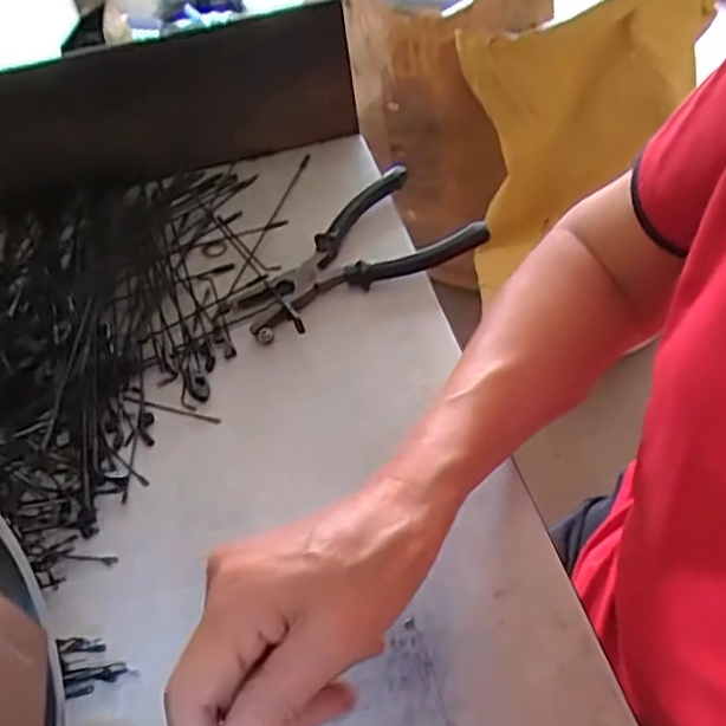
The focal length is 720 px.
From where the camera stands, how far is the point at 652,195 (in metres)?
0.331

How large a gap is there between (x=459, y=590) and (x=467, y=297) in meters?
0.828

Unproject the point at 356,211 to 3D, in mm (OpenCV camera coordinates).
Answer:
(-5, -112, 528)

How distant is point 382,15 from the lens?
4.050ft

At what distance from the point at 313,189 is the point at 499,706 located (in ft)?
1.340

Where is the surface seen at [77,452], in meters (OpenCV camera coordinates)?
(-0.169, 0.053, 0.425)

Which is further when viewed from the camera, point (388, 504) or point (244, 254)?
point (244, 254)

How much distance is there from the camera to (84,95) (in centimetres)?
53.2

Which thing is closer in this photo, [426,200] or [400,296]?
[400,296]

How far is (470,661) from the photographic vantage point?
12.89 inches

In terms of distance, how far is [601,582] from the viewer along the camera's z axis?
412mm

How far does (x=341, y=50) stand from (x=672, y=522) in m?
0.726

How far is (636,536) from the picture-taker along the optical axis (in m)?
0.340

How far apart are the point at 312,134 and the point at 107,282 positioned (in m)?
0.478

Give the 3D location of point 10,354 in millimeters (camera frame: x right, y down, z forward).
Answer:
(-220, -6, 447)

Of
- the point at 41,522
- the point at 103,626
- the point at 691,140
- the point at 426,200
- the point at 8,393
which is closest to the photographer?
the point at 691,140

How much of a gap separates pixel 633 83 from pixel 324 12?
494 mm

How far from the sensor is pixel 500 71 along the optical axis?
1031mm

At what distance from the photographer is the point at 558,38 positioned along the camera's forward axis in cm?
99.3

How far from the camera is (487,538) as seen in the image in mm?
360

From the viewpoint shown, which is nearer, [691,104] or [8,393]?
[691,104]

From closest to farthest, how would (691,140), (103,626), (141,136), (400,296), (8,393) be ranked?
(691,140), (103,626), (8,393), (400,296), (141,136)

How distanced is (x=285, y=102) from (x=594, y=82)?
0.481 m
